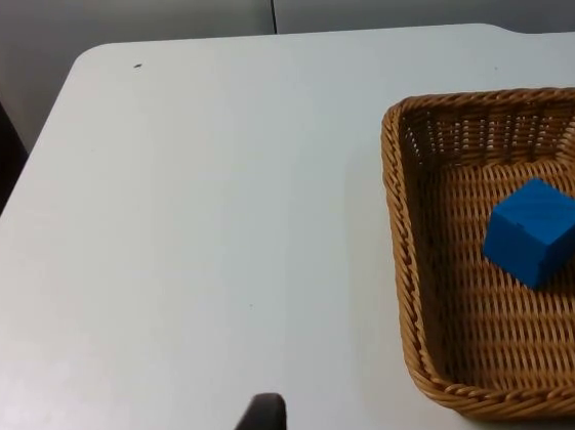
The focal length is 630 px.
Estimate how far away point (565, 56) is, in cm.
69.9
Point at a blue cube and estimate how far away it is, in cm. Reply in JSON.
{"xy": [536, 231], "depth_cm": 44.4}
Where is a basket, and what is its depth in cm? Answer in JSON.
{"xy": [400, 235], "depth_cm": 45.1}
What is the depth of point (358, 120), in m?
0.65
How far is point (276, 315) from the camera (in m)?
0.49
